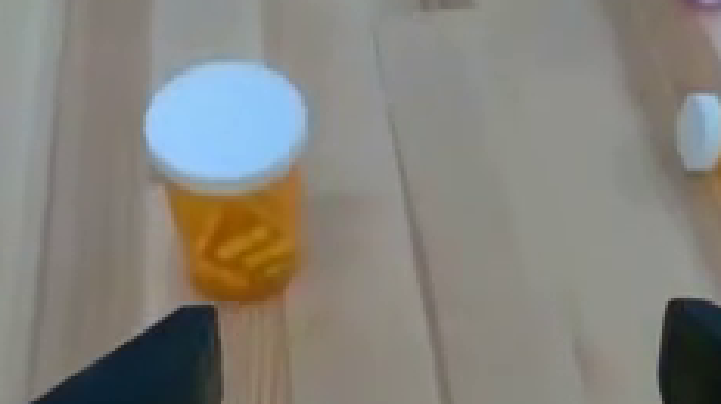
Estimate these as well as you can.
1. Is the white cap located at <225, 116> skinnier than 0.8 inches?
no
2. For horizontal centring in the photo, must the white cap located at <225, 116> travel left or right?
right
